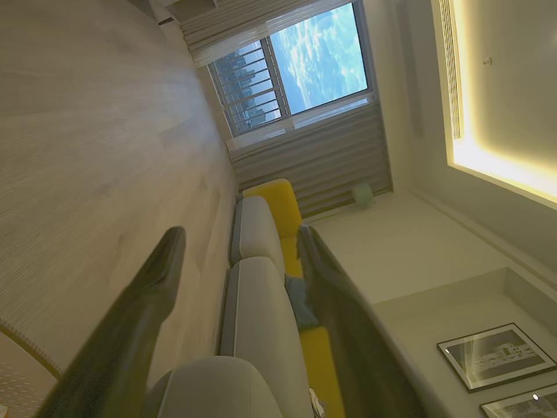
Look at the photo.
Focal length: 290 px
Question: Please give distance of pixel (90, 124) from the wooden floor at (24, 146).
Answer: 0.3 meters

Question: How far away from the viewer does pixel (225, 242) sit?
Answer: 2.2 meters

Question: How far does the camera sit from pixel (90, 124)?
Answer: 0.9 meters

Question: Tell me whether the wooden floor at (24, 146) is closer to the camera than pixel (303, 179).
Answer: yes

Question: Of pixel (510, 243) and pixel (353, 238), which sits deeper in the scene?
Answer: pixel (353, 238)

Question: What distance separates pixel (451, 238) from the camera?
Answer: 2.9 meters

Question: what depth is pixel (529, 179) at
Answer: 2.4 meters

